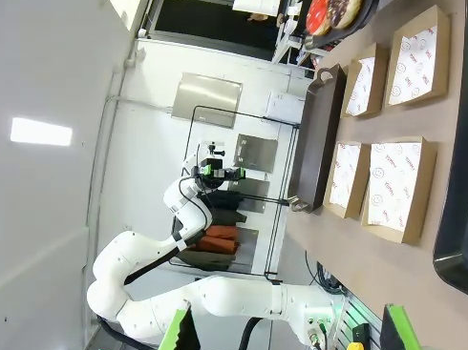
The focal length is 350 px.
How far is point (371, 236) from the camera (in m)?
0.58
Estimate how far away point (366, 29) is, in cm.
72.5
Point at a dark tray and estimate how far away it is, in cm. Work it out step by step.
Position in the image: (312, 148)
Edges: (303, 210), (329, 69)
Size in the image = sqrt((329 - 303)^2 + (210 - 69)^2) = 143 px
Real size: about 40.5 cm
Distance from the camera = focal length * real size / size in the image = 350 * 40.5 / 143 = 99.1 cm
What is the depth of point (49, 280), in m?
2.94
